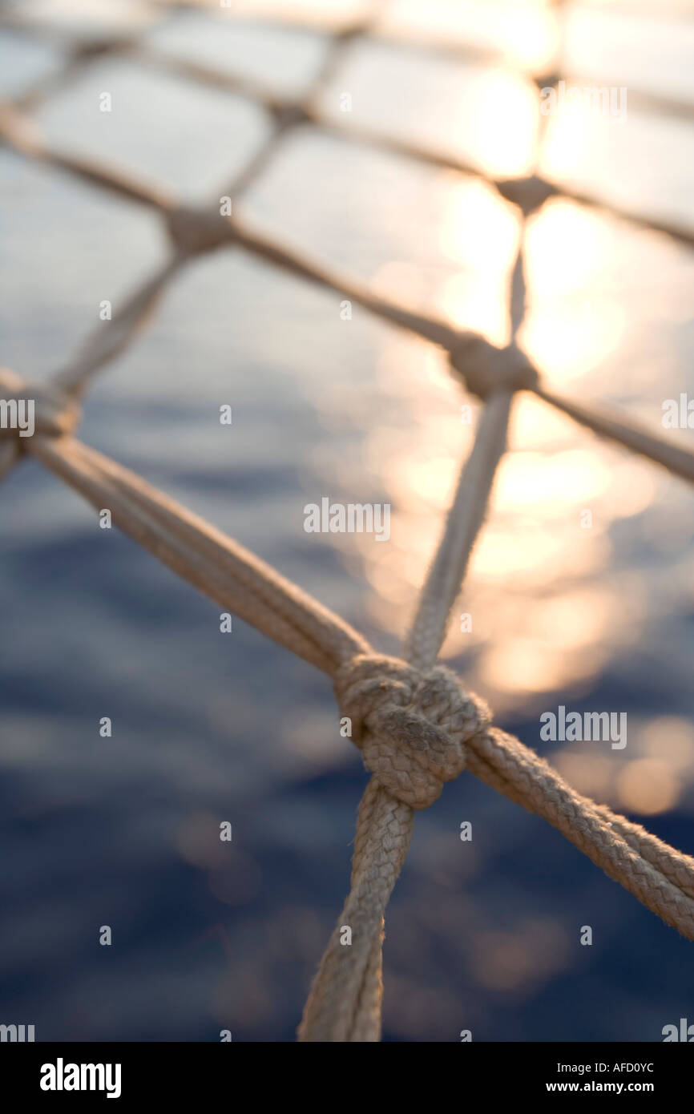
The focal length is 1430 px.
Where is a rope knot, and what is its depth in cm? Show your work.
Pixel: (408, 723)
Endpoints: (354, 657), (453, 779)
Size in pixels = sqrt((453 - 354)^2 + (779 - 657)^2) = 157 px
Physical size: about 4.0 cm
Depth = focal length * physical size / size in pixels = 1430 * 4.0 / 157 = 36.4 cm
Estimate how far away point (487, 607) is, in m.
0.525
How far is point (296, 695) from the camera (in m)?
0.480
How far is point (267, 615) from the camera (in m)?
0.384
